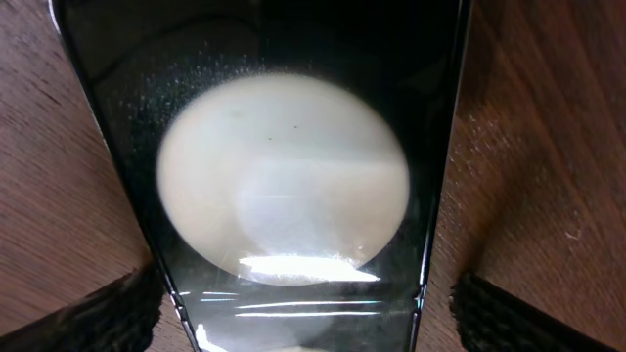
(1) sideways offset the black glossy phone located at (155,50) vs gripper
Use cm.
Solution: 3.0 cm to the left, more or less.
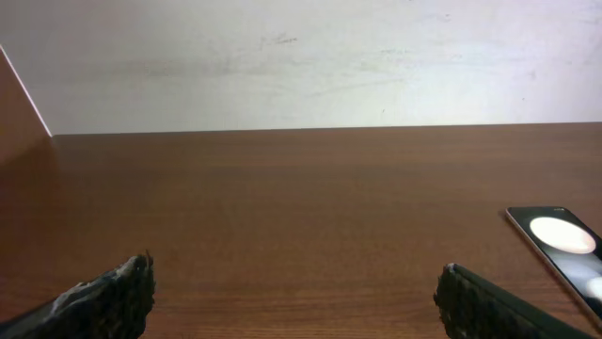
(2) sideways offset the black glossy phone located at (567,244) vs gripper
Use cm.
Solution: 28.2 cm to the right, more or less.
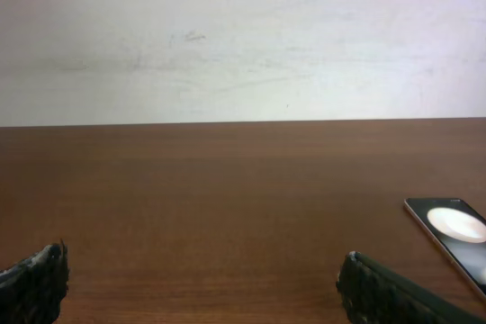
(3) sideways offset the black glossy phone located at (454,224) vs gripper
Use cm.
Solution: 28.2 cm to the right, more or less.
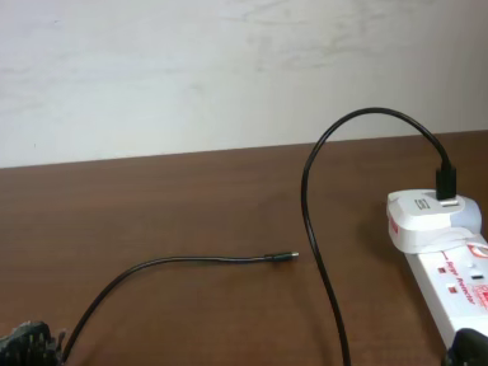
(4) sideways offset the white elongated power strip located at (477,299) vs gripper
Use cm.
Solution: 15.5 cm to the right, more or less.
